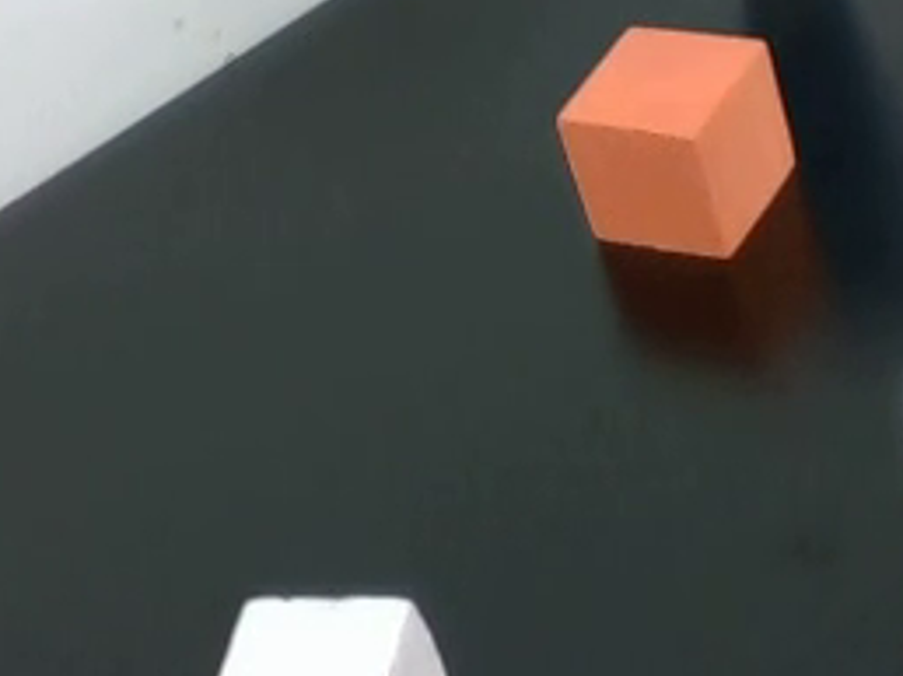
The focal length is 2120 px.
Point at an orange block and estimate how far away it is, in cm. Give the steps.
Pixel: (677, 138)
Edge pixels: (665, 245), (686, 33)
Apparent size = √((686 - 665)² + (245 - 33)²) = 213 px
Real size ≈ 4.9 cm
Depth = focal length · real size / apparent size = 2120 · 4.9 / 213 = 48.8 cm
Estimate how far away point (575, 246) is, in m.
0.518
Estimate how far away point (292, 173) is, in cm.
58.4
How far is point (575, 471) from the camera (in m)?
0.454
